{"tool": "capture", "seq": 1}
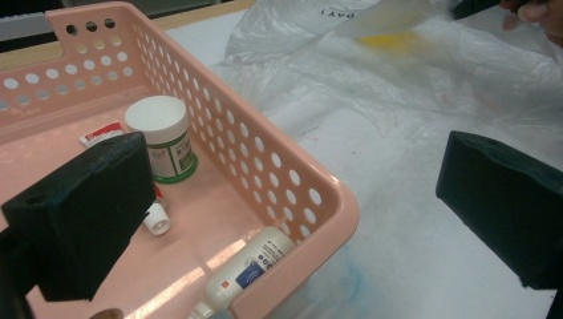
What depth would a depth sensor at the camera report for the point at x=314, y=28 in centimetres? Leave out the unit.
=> 42.3
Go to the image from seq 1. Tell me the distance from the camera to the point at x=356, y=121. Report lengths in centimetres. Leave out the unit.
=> 28.7
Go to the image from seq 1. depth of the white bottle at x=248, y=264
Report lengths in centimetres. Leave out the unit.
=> 15.1
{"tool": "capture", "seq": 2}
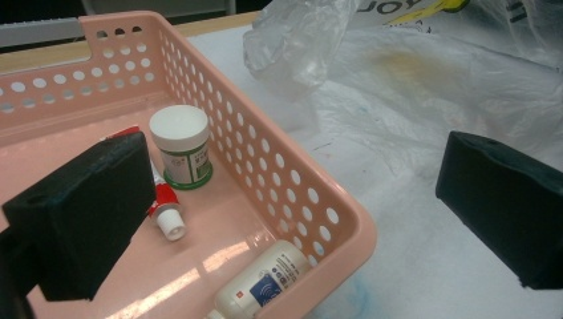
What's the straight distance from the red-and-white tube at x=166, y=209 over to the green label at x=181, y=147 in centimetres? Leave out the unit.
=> 4.2
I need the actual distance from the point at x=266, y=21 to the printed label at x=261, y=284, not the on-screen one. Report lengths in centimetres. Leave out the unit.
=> 24.9
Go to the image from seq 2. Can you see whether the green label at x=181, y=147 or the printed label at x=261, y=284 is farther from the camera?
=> green label
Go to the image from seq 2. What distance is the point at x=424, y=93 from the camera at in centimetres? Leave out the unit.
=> 36.6
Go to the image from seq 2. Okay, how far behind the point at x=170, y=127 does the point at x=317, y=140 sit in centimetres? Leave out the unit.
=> 9.0
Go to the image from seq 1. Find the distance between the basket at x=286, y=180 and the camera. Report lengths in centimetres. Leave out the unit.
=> 15.4
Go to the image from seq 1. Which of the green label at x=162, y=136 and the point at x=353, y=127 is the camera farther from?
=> point at x=353, y=127
